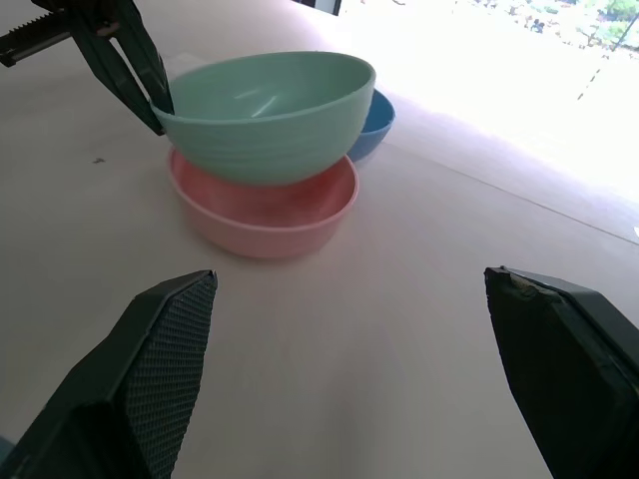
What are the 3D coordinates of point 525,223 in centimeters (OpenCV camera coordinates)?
(20.9, -1.6, 38.7)

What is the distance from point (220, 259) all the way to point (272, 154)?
0.291 feet

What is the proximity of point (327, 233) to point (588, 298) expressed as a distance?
0.21 meters

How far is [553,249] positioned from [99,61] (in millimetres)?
391

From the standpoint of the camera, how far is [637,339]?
0.06m

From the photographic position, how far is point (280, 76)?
1.015ft

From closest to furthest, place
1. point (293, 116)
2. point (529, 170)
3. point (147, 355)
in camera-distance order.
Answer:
point (147, 355), point (293, 116), point (529, 170)

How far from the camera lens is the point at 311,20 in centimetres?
67.5

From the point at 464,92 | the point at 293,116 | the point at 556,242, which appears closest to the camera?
the point at 293,116

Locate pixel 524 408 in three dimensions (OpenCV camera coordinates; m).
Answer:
(0.043, 0.035, 0.080)

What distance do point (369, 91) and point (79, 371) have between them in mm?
215

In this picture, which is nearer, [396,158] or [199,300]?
[199,300]

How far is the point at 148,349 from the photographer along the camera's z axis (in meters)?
0.07

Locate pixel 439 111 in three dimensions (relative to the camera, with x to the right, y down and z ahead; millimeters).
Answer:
(167, -171, 524)

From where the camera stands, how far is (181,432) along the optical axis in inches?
2.96

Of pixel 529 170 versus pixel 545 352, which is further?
pixel 529 170

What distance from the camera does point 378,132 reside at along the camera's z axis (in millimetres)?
362

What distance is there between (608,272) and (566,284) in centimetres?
35.7

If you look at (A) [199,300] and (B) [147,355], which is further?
(A) [199,300]

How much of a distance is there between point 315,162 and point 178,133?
7.9 centimetres

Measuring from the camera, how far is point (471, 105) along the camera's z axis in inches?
22.15

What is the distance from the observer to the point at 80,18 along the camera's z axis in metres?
0.22

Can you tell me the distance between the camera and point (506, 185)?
429 mm
